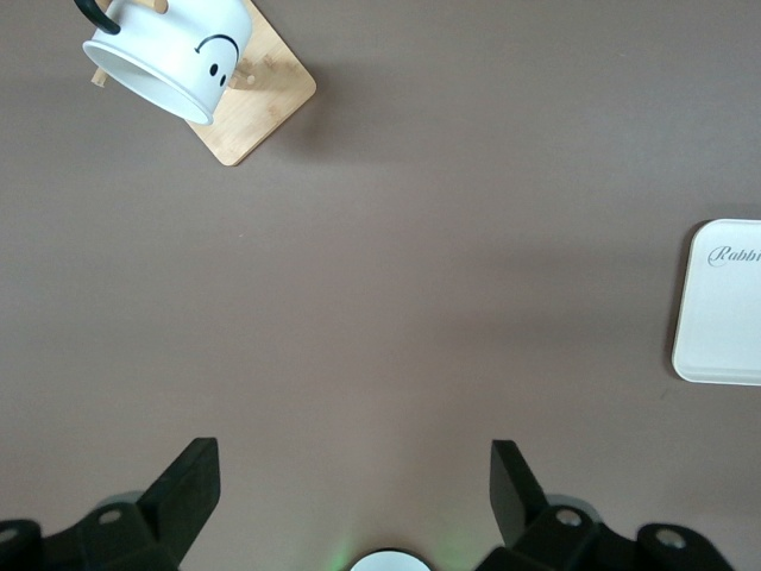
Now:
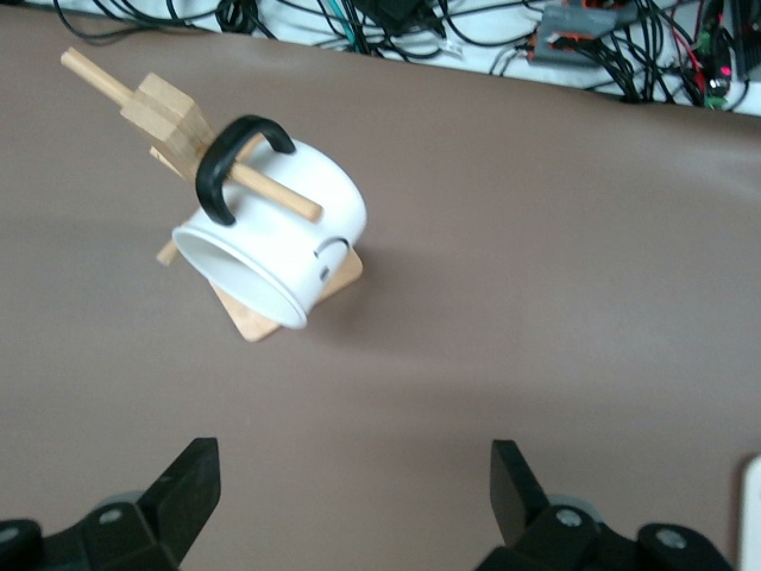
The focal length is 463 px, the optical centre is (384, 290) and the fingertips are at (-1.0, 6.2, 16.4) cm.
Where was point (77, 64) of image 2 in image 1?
out of view
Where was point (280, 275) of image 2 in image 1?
[178, 79]
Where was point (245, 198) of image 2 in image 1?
[124, 5]
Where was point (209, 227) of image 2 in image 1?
[107, 39]
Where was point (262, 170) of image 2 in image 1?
out of view
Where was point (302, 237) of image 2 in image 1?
[178, 34]
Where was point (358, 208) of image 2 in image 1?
[232, 5]
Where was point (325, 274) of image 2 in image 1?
[214, 70]
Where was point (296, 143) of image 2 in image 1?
out of view
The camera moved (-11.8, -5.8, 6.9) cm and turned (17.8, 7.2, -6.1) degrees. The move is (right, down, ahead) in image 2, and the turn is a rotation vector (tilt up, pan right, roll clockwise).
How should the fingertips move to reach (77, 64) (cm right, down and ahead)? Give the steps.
Same point in image 1: out of view, so can't triangulate
Depth by eye ≈ 23.2 cm
Right of the camera ≈ -15.6 cm
Down from the camera ≈ -11.5 cm
Offset = (right, down, depth) - fingertips = (-15.6, -11.5, 23.2) - (-1.0, 6.2, 16.4) = (-14.6, -17.7, 6.8) cm
Between the fingers? no
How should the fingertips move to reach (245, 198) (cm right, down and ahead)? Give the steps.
Same point in image 1: (124, 5)
Lens distortion: small
With the camera's turn undone = (124, 5) rotated by (-17.8, -7.2, 6.1) degrees = (108, 137)
Shift in x = 108 - 245 = -137 px
Pixels from centre = 108 - 384 = -276 px
Depth = (focal length * move right - pixels from centre * move ahead) / shift = (463 * (-11.8) - (-276) * 6.9) / (-137) = (-5463.4 - (-1904.4)) / (-137) = -3559 / (-137) = 26.0 cm
Right of the camera = (x - centre x) * depth / focal length = (245 - 384) * 26.0 / 463 = -7.8 cm
Down from the camera = (y - centre y) * depth / focal length = (198 - 290) * 26.0 / 463 = -5.2 cm
Offset = (right, down, depth) - fingertips = (-7.8, -5.2, 26.0) - (-1.0, 6.2, 16.4) = (-6.8, -11.4, 9.6) cm
Between the fingers? no
